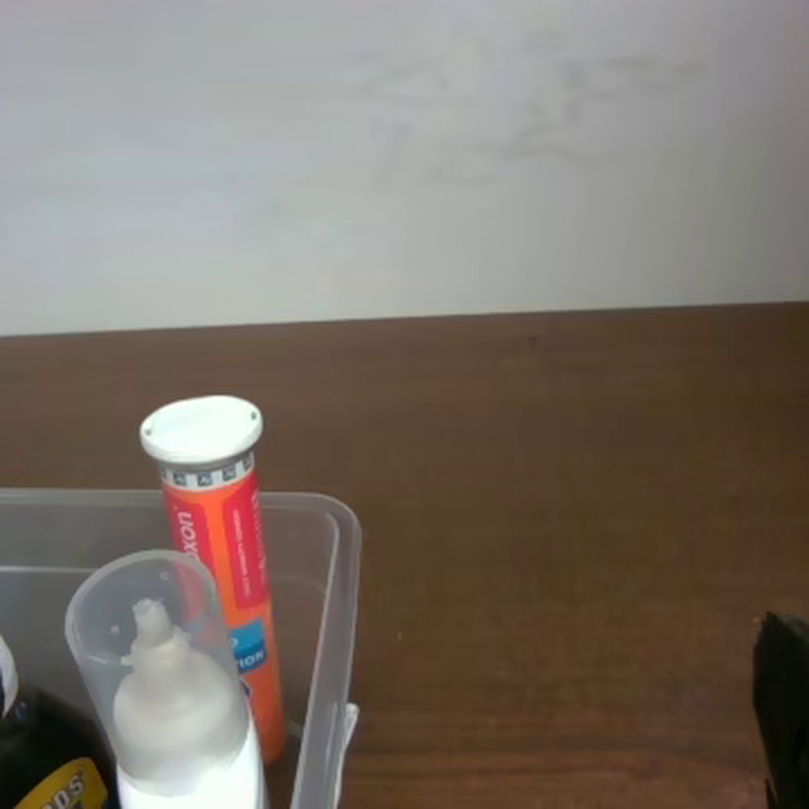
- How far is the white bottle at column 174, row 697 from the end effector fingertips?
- 7.0 centimeters
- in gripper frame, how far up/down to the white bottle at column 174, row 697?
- 4.6 centimeters down
